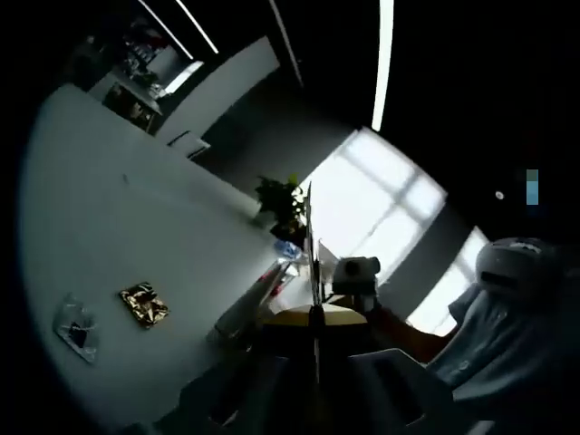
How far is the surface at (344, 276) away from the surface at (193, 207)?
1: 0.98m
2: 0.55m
2: 0.55m
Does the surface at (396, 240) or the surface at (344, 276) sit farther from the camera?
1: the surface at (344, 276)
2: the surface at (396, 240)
2: the surface at (396, 240)
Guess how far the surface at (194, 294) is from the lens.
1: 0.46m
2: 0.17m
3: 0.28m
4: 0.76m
3: 0.28m
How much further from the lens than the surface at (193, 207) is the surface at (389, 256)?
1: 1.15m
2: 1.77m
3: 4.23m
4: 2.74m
2: 1.77m
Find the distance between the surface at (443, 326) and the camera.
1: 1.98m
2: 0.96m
1: 1.98m
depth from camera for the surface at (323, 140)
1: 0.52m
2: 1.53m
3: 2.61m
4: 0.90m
3: 2.61m
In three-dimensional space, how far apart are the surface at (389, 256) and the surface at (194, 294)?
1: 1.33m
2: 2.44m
2: 2.44m
